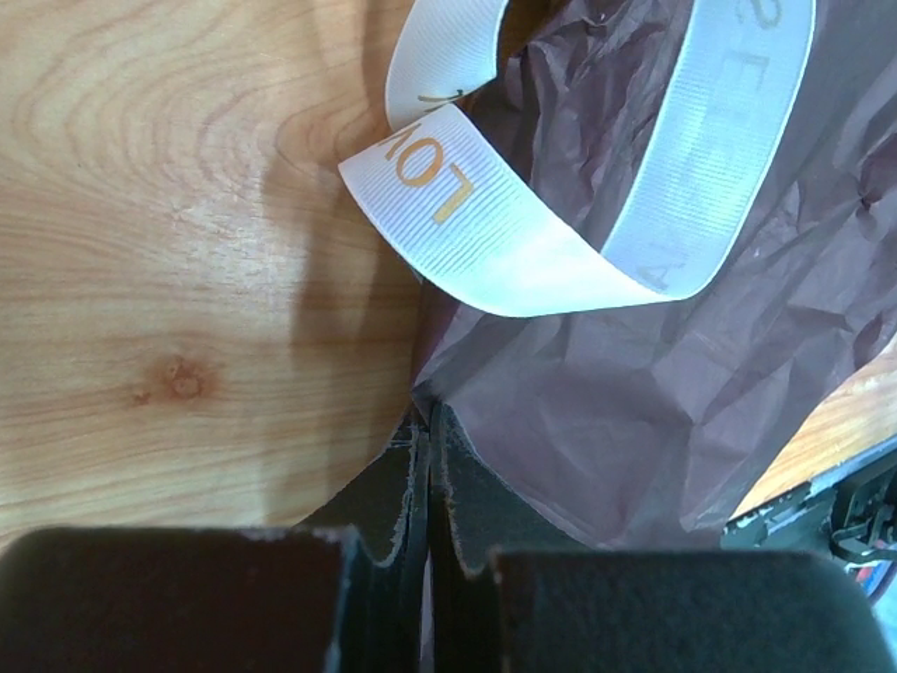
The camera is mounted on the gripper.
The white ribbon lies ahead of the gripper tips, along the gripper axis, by 1.2cm.
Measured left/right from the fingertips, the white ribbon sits 0.7cm right.
